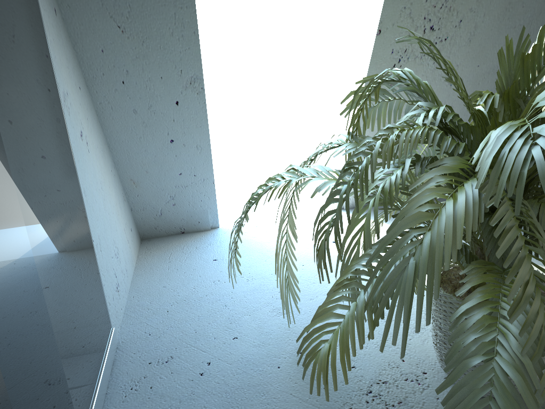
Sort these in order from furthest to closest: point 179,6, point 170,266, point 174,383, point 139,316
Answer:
point 170,266 > point 139,316 > point 179,6 > point 174,383

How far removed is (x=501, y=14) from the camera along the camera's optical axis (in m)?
1.83

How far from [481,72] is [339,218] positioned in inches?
60.3

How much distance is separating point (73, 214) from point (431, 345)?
109cm

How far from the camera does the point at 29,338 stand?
0.87 m

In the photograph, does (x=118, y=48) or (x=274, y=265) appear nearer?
(x=118, y=48)

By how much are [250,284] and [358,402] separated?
2.56 ft

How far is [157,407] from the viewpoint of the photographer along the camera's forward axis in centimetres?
125

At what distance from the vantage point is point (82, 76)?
165cm

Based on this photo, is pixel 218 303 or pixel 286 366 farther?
pixel 218 303

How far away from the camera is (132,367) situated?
1.43 meters

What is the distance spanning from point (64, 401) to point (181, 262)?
1.18 m

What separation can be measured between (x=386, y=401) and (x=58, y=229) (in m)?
0.91

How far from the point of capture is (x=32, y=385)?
0.85m

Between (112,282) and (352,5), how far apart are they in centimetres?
146

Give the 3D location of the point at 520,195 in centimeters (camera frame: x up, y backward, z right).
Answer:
(1, -68, 36)

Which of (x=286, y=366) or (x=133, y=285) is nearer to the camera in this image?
(x=286, y=366)

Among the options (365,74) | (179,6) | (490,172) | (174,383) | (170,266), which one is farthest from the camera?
(170,266)

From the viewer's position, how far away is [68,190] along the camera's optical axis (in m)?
1.27

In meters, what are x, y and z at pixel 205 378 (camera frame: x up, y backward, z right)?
(-0.50, -1.35, -0.19)

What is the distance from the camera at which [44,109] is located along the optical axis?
117 centimetres

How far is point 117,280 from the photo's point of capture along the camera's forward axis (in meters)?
1.74

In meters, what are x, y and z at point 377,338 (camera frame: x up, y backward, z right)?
(-0.41, -1.45, 0.32)
